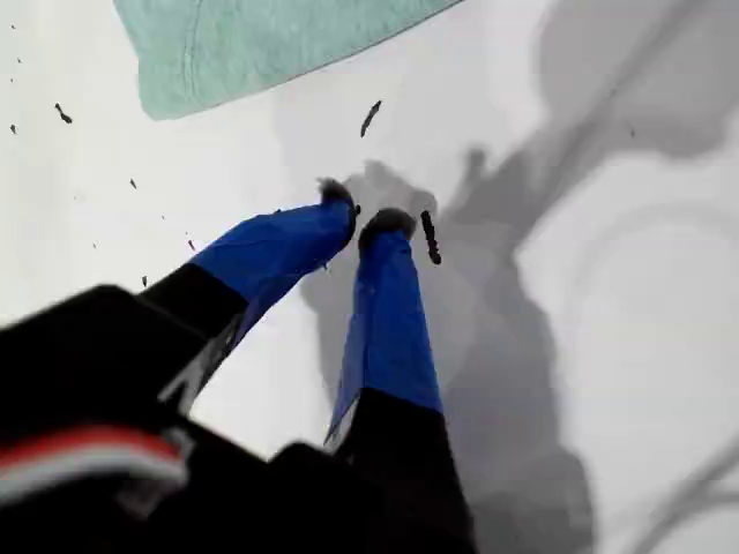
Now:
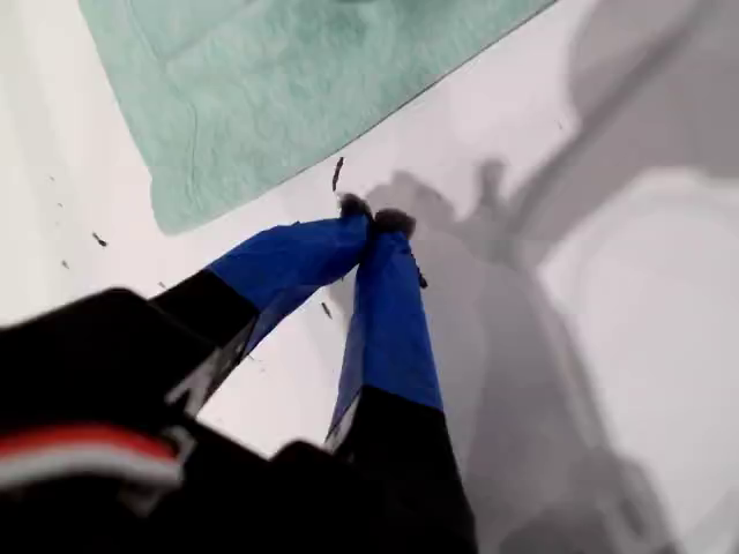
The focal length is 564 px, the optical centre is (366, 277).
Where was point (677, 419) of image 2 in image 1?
[645, 444]
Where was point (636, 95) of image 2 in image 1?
[720, 143]
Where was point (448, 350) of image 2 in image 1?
[446, 333]
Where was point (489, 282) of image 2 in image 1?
[508, 281]
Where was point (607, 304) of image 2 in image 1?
[618, 331]
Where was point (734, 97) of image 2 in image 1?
out of view
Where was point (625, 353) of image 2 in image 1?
[619, 378]
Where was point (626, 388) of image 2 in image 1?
[609, 408]
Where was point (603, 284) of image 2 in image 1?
[620, 313]
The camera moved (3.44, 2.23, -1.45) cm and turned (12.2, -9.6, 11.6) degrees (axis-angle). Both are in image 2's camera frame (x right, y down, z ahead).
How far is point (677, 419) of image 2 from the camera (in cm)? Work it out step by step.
In image 1: (645, 444)
Lens distortion: small
Without the rotation = (645, 444) rotated by (-12.2, 9.6, -11.6) degrees = (856, 529)
Parallax in x = 856 - 677 = 179 px
Pixels from centre = 856 - 366 = 490 px
Depth = (focal length × move right - pixels from centre × move ahead) / parallax = (564 × 3.44 - 490 × (-1.45)) / 179 = (1940.16 - (-710.5)) / 179 = 2650.66 / 179 = 14.8 cm
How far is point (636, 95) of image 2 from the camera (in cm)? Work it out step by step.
In image 1: (720, 143)
Lens distortion: small
Without the rotation = (720, 143) rotated by (-12.2, 9.6, -11.6) degrees = (821, 173)
Parallax in x = 821 - 636 = 185 px
Pixels from centre = 821 - 366 = 455 px
Depth = (focal length × move right - pixels from centre × move ahead) / parallax = (564 × 3.44 - 455 × (-1.45)) / 185 = (1940.16 - (-659.75)) / 185 = 2599.91 / 185 = 14.1 cm
